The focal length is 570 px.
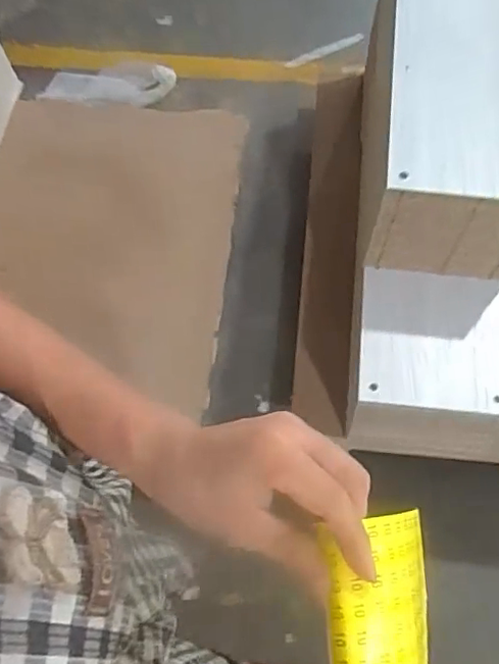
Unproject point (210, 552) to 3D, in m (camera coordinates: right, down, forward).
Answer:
(-0.080, 0.468, 1.205)

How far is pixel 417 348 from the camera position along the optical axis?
1.04 m

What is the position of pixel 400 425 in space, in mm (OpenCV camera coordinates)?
(298, 185, 1100)

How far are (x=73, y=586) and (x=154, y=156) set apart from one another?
4.934 ft

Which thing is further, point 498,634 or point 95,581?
point 498,634

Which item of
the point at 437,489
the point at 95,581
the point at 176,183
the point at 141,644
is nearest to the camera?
the point at 95,581

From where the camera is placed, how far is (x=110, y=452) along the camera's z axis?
319 mm

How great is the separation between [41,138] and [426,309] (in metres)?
1.27

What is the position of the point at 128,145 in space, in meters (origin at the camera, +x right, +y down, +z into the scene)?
(-0.343, -0.533, 1.665)

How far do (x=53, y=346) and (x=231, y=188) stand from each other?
1.18 m

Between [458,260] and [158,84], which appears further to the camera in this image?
[158,84]

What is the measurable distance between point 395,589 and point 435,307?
2.769 ft

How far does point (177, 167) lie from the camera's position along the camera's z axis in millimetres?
1577

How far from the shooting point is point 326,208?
1.58 meters

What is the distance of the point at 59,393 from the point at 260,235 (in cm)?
139.8

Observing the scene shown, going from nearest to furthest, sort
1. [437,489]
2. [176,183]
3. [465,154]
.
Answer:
[465,154] < [437,489] < [176,183]

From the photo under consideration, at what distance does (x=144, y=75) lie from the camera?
1825 millimetres

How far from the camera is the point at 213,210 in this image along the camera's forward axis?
153.0 cm

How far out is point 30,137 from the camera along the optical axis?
1737 millimetres

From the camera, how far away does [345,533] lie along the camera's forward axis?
269mm

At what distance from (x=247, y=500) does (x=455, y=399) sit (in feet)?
2.61

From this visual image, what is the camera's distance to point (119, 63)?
5.985 feet

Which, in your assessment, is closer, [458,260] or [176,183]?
[458,260]
